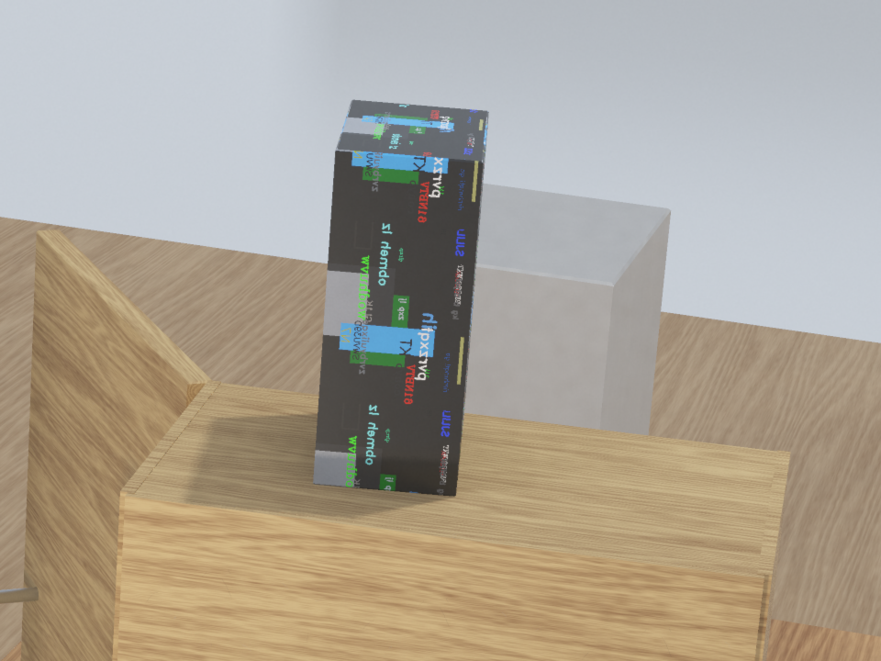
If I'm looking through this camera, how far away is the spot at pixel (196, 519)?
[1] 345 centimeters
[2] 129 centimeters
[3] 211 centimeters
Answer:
2
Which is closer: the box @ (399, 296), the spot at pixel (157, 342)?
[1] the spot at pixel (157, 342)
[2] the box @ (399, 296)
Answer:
2
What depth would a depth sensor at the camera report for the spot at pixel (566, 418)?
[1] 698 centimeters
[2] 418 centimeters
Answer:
2
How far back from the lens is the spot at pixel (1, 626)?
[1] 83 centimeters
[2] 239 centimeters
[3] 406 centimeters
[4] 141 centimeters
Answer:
3
